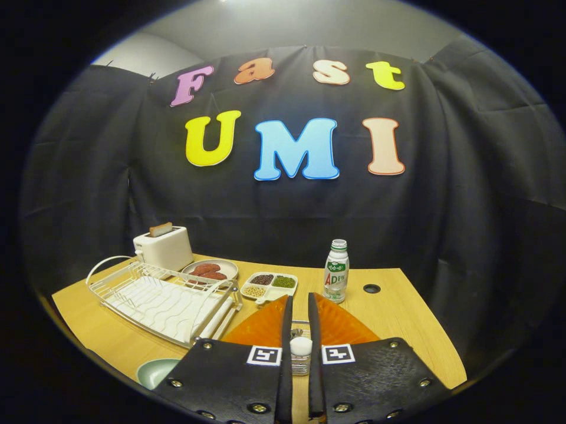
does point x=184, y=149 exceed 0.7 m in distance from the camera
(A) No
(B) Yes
B
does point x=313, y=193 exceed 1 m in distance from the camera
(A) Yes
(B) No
B
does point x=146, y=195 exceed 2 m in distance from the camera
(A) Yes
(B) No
B
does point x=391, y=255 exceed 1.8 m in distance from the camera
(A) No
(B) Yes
A
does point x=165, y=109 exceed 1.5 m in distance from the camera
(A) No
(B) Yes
A
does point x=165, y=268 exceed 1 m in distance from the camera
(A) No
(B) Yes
A
